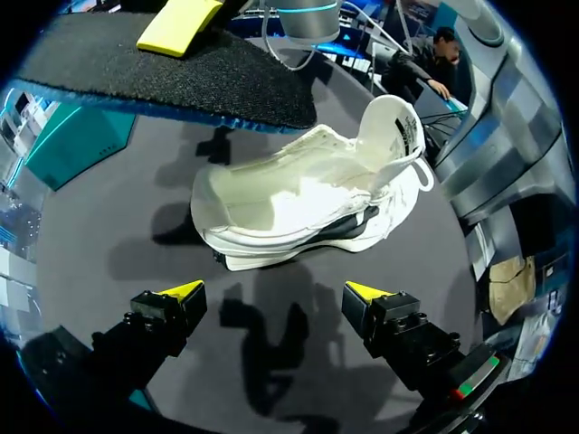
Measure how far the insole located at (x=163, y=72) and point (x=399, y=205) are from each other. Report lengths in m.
0.242 m.
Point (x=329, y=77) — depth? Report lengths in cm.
41.6 cm.
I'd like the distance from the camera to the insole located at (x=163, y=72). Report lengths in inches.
1.5 in.
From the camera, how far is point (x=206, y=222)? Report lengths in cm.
13.4 cm.
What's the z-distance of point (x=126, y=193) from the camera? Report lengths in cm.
23.1 cm.
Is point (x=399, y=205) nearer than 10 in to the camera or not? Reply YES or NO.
YES.
